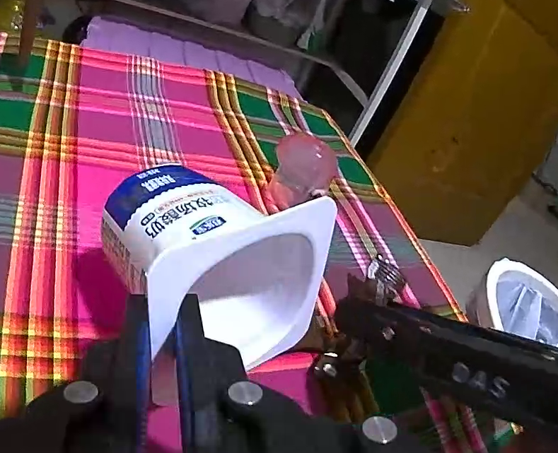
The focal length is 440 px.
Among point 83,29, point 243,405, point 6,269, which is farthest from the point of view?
point 83,29

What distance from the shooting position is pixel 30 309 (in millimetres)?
151

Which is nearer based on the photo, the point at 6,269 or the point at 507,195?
the point at 6,269

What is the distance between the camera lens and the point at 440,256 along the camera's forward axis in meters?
1.51

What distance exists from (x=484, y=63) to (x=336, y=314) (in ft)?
3.69

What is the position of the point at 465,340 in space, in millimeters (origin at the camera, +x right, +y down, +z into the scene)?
(65, 38, 136)

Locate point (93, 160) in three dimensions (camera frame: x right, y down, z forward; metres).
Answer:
(-0.108, -0.038, 0.236)

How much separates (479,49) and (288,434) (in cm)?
120.7

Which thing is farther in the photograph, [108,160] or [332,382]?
[108,160]

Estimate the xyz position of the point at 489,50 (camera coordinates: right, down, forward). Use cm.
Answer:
(60.9, -45.3, 103.4)

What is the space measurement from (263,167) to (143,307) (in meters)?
0.22

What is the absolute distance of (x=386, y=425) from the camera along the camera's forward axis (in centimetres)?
7.4

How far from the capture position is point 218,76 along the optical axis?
380 mm

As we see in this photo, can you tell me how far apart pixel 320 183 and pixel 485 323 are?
17.0cm

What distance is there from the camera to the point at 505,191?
1.54 m

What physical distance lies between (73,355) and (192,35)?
3.517 feet

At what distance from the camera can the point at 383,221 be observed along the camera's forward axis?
1.125ft

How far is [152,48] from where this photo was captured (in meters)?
0.89

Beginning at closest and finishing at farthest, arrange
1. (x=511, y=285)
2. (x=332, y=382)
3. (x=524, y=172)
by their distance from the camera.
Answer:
1. (x=332, y=382)
2. (x=511, y=285)
3. (x=524, y=172)

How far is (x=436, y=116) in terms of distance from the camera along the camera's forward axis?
1132 mm

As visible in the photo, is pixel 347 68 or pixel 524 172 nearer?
pixel 347 68

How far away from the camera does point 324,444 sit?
0.07 m

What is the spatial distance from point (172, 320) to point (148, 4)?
103.6 cm
